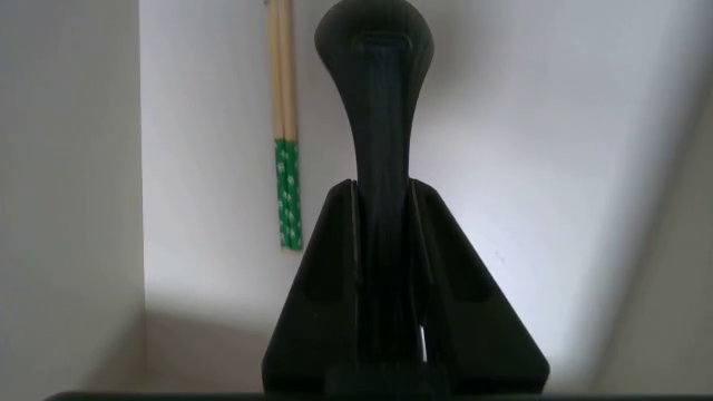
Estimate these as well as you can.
Quick sanity check: the point at <248, 134> more than 10 cm out from the camera?
Answer:
yes
How far into the scene is the point at <231, 157>, counting from the camera? Answer in a sentence.
Answer:
The camera is separated from the point at <231, 157> by 23.5 cm.
Distance between the point at <248, 134> and the point at <231, 157> please
Answer in a sentence.
Answer:
The distance of the point at <248, 134> from the point at <231, 157> is about 2.1 cm.
